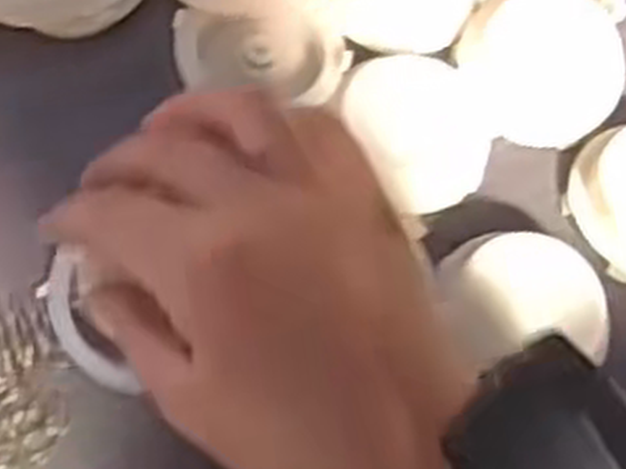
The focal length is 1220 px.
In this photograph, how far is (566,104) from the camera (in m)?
0.413

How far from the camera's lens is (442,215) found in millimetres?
389

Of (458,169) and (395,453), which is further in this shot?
(458,169)

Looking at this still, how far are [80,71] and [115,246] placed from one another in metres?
0.112

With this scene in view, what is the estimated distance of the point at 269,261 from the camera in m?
0.276

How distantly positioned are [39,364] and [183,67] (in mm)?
106

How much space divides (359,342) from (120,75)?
0.508 feet

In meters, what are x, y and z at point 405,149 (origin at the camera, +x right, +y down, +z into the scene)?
(0.029, -0.027, 0.390)

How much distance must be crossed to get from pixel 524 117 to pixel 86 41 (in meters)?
0.148

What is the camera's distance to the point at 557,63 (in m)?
0.413

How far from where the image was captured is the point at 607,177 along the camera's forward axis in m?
0.395

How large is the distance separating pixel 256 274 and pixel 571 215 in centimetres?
15.8

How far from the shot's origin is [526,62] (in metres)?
0.411

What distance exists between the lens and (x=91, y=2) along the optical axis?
38.2 centimetres

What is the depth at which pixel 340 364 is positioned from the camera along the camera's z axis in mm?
280

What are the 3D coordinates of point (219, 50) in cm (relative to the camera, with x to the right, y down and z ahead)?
(-3.1, -6.1, 40.1)

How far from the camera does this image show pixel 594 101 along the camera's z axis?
41.2 cm

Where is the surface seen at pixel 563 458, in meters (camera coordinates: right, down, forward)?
(0.049, 0.044, 0.245)

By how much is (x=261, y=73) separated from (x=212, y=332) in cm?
14.0

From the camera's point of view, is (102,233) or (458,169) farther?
(458,169)
